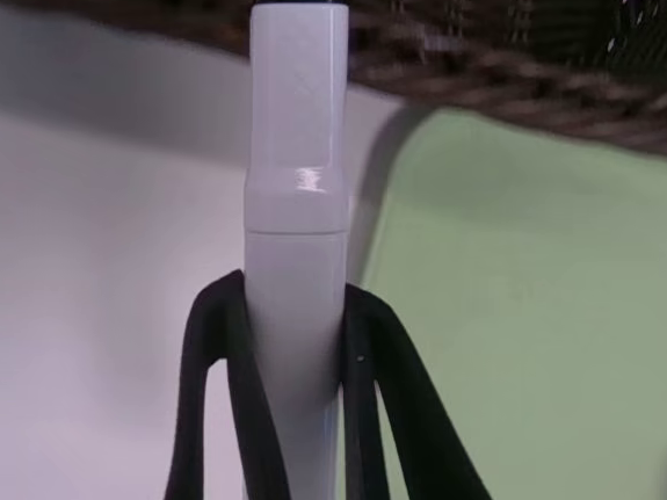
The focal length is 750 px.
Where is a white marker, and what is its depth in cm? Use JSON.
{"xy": [294, 255], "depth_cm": 11.5}
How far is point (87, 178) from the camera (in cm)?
27.0
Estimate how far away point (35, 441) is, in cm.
27.1
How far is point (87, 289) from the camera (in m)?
0.27
